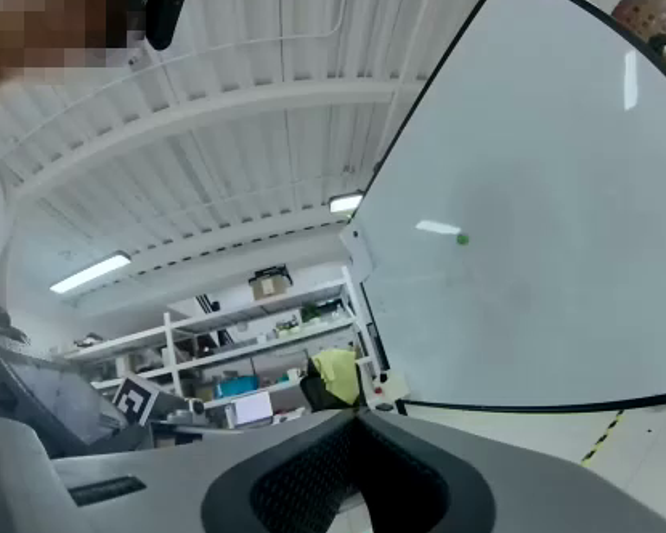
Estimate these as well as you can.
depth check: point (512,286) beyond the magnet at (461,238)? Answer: No.
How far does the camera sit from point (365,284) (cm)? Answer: 115.0 cm.
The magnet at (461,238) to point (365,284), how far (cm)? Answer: 61.4 cm.
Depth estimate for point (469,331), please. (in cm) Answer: 59.2 cm.
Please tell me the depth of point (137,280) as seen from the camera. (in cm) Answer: 317.8 cm.
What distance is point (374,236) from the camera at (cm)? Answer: 100.9 cm.
